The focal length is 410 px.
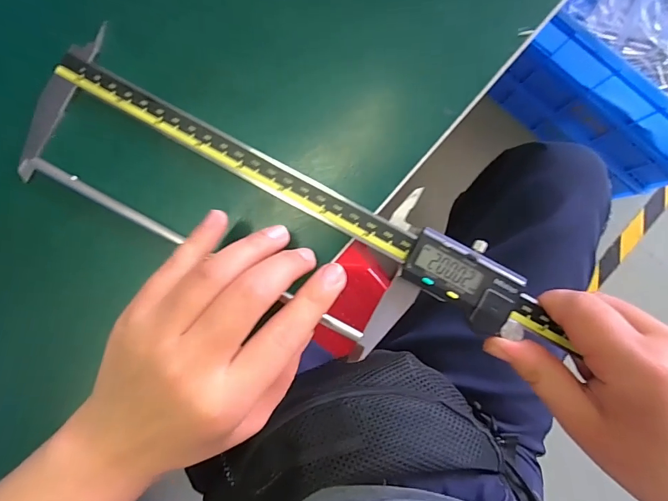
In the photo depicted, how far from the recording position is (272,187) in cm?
21.9

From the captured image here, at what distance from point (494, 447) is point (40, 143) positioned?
14.54 inches

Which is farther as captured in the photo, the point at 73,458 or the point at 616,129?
the point at 616,129

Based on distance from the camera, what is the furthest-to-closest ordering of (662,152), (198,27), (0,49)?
1. (662,152)
2. (198,27)
3. (0,49)

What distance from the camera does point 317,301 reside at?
0.610 ft

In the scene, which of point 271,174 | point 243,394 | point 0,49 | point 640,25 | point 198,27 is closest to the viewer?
point 243,394

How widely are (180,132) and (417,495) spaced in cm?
28.5

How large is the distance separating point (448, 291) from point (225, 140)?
14.3cm

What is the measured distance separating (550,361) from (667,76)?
74.9 centimetres

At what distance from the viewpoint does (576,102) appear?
0.76m

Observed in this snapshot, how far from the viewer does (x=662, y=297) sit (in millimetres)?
1167

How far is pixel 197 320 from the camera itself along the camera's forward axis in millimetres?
166

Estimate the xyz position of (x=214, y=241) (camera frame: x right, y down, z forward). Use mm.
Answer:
(-56, -4, 191)

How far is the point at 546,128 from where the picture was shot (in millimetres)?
881

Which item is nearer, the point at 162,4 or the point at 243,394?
the point at 243,394

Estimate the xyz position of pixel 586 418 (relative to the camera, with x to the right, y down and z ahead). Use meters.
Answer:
(0.116, 0.077, 0.191)

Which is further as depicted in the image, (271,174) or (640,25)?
(640,25)

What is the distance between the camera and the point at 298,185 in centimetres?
22.0

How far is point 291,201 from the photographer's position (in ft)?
0.71

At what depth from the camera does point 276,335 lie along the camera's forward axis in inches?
6.85

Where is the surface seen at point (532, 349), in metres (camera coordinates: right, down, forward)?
(0.098, 0.049, 0.205)

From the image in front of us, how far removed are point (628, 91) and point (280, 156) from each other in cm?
57.1

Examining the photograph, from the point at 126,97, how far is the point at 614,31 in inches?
30.39
